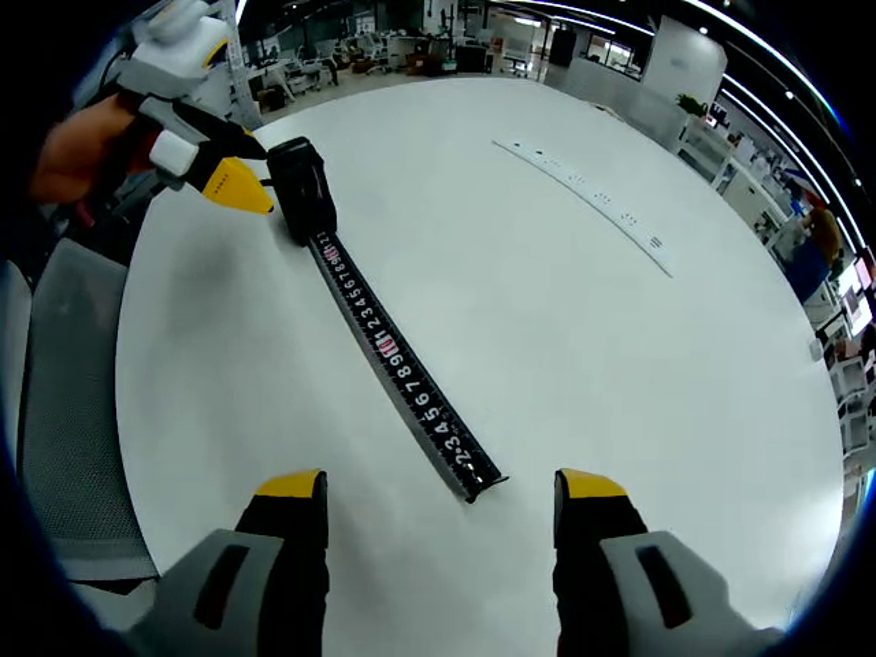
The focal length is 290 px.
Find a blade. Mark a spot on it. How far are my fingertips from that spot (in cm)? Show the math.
Where the fingertips would meet: at (451, 471), depth ≈ 12.5 cm
Blade: at (398, 362), depth ≈ 17.4 cm
Forward = object depth - fingertip depth = 17.4 - 12.5 = 4.9 cm
Right of the fingertips ≈ -3.1 cm
Down from the fingertips ≈ -4.8 cm
Total distance = sqrt(forward^2 + right^2 + down^2) = sqrt(4.9^2 + (-3.1)^2 + (-4.8)^2) = 7.5 cm
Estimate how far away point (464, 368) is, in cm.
18.6
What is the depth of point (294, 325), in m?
0.20
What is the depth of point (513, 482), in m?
0.15
